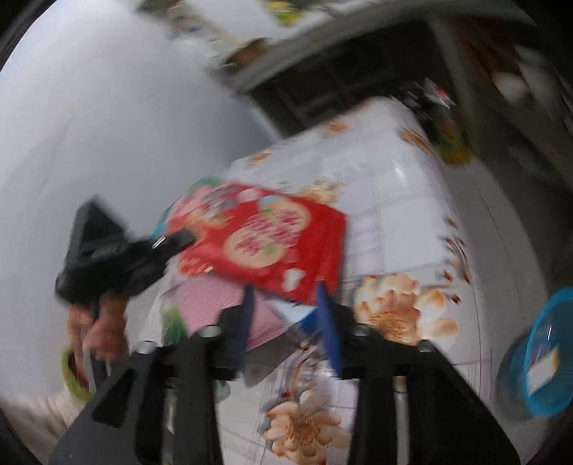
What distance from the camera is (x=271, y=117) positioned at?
111.6cm

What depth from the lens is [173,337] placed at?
24.1cm

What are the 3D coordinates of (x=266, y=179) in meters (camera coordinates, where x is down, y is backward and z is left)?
(-0.141, -0.530, 0.042)

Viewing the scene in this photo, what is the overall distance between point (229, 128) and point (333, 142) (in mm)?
610

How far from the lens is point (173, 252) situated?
0.205 metres

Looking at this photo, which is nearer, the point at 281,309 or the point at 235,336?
the point at 235,336

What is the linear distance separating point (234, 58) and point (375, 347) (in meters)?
1.275

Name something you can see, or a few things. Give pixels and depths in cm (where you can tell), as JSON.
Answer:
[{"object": "table", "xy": [401, 199], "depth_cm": 24.9}, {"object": "blue round tub", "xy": [544, 357]}]

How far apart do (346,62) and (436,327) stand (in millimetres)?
1339

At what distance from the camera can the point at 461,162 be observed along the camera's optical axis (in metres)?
0.707

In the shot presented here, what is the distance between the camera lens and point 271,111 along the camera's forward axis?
1132 mm

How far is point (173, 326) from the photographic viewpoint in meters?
0.253

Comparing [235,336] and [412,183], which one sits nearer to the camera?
[235,336]

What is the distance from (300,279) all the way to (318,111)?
1503 millimetres

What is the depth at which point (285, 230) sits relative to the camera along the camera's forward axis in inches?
9.20

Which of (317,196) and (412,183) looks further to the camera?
(317,196)

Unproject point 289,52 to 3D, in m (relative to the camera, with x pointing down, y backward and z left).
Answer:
(-0.828, -0.731, -0.026)

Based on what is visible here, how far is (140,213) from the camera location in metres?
0.495
